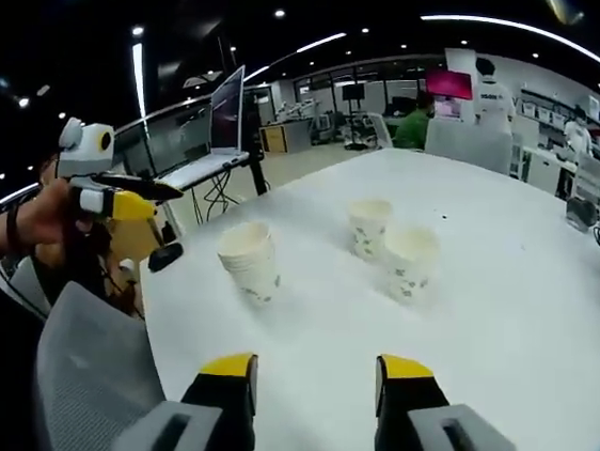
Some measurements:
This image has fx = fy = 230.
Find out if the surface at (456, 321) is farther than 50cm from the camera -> Nope
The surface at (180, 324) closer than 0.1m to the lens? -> Nope
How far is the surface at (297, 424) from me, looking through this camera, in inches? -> 6in
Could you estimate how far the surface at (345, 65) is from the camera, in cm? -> 436cm
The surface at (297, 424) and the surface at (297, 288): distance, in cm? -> 20cm
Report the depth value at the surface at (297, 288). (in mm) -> 331mm
